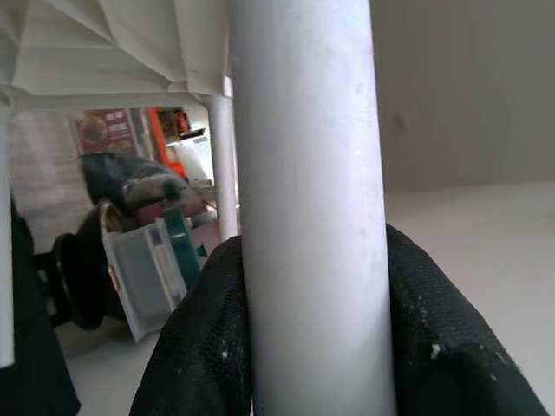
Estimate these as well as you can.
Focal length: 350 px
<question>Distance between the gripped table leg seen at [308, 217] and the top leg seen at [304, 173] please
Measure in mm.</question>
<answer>8</answer>
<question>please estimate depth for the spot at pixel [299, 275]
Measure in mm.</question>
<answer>62</answer>
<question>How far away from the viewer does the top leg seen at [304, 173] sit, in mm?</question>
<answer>61</answer>
